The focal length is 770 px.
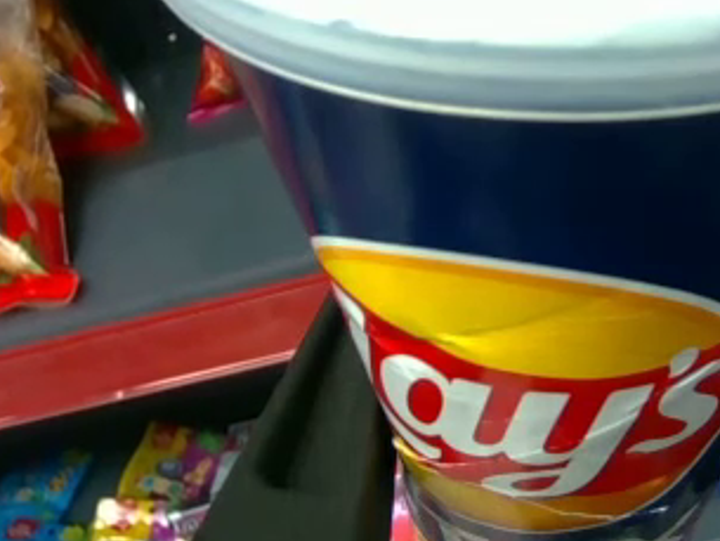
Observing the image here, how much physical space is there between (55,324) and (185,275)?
0.229 feet

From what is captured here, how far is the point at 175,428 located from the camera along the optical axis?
895mm

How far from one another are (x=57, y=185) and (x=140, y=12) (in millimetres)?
183

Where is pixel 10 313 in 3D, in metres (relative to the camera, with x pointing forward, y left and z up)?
(0.439, 0.179, -0.023)

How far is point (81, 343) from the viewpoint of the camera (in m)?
0.410

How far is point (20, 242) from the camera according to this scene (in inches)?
17.03

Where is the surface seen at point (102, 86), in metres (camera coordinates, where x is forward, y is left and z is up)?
(0.550, 0.166, 0.121)

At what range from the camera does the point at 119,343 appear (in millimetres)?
405

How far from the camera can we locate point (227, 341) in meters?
0.393

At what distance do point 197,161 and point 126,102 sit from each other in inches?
3.53

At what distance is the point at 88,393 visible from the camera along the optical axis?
417 millimetres

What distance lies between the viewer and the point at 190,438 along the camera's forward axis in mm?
880

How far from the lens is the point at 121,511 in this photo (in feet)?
2.649

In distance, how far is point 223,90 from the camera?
1.715ft

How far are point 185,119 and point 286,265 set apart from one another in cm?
20.6

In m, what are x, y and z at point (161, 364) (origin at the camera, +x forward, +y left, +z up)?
(0.405, 0.095, -0.048)
